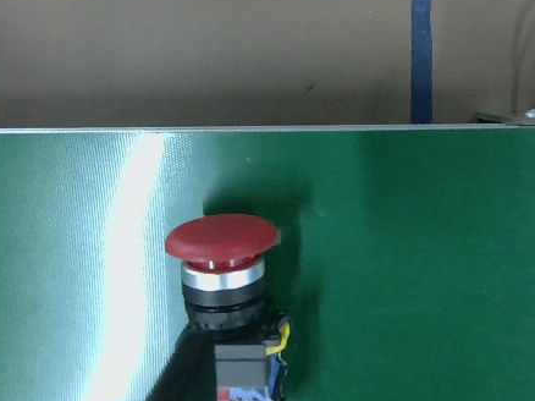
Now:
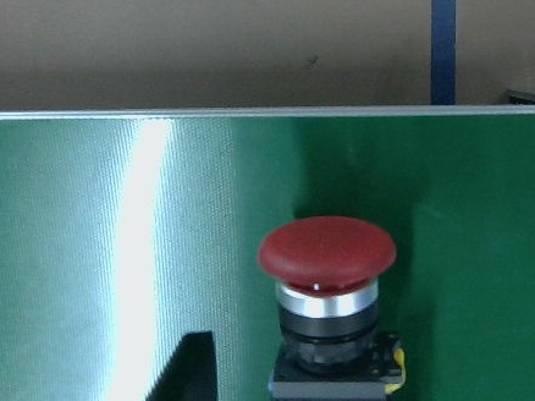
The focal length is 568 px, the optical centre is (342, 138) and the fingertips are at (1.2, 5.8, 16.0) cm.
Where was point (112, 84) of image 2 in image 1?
[134, 106]
